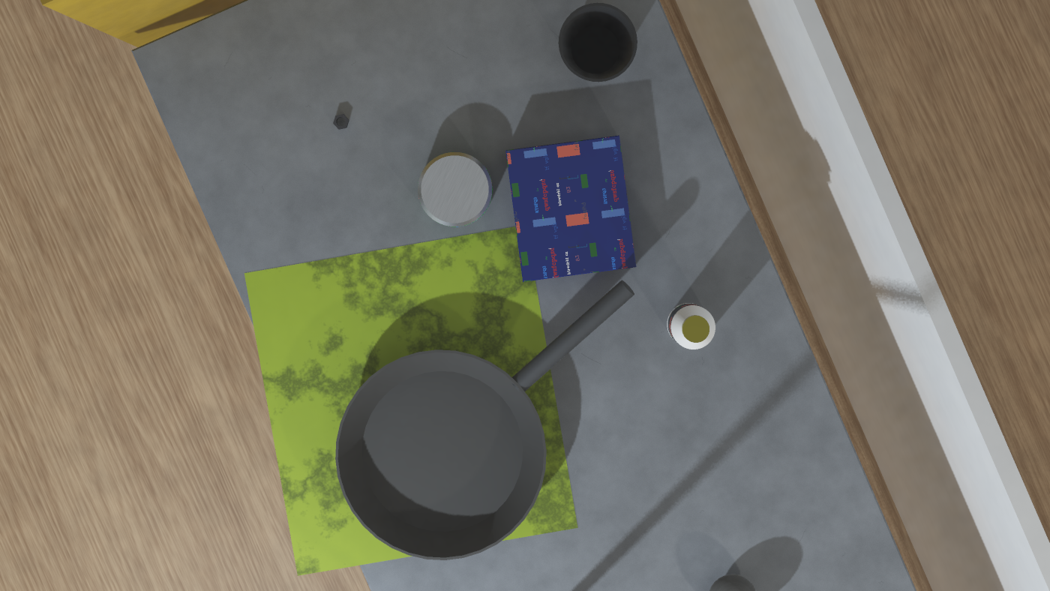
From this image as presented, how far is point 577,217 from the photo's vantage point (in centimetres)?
250.8

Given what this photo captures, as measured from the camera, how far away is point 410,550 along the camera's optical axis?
99.05 inches

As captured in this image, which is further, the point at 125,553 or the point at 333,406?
the point at 125,553

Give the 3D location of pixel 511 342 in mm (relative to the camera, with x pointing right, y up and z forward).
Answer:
(-15, -54, 2550)

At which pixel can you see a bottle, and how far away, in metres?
(691, 325), 2.427 metres

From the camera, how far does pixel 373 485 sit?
255.2cm

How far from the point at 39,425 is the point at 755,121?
3.961 ft

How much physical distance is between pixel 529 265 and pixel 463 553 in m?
0.337

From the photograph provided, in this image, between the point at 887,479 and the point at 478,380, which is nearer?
the point at 478,380

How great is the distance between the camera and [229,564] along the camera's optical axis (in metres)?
3.407

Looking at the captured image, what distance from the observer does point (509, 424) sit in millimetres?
2549

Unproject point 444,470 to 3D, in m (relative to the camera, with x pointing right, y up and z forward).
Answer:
(-0.093, -0.202, 2.551)

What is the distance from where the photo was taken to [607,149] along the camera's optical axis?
8.220 ft

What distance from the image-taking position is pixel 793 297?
339.1 centimetres

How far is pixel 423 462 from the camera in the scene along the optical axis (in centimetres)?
255.0

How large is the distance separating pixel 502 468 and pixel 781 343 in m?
0.352

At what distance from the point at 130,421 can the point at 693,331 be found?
4.151ft

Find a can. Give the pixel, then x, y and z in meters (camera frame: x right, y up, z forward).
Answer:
(454, 189), at (-0.080, 0.121, 2.509)
